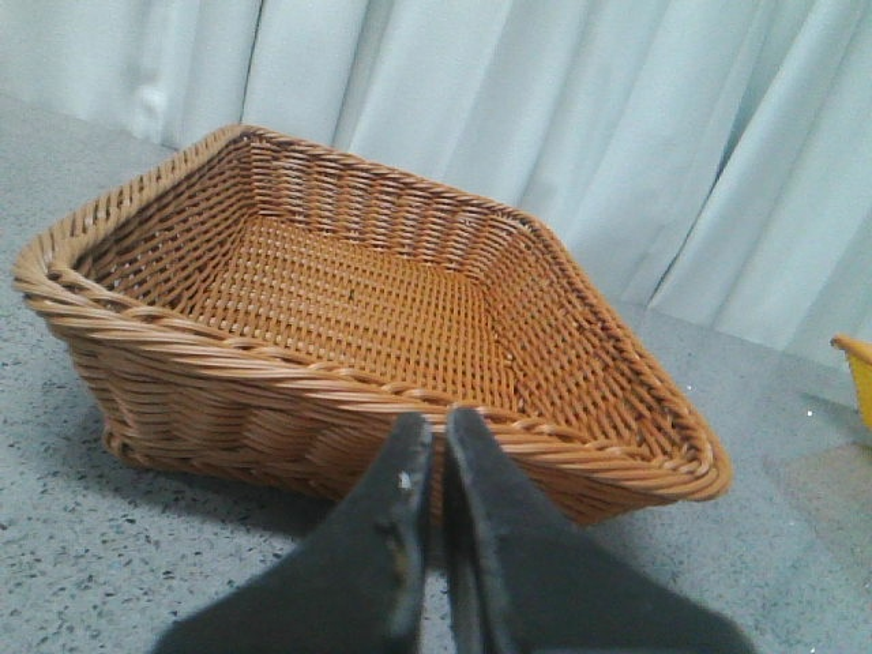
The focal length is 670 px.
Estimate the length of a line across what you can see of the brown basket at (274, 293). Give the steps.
Actual size ≈ 24.6 cm
Edges: (17, 267), (663, 372)
Apparent size = √((663 - 17)² + (372 - 267)²) = 654 px
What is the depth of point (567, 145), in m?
0.63
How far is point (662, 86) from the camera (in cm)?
58.4
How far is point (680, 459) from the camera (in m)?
0.22
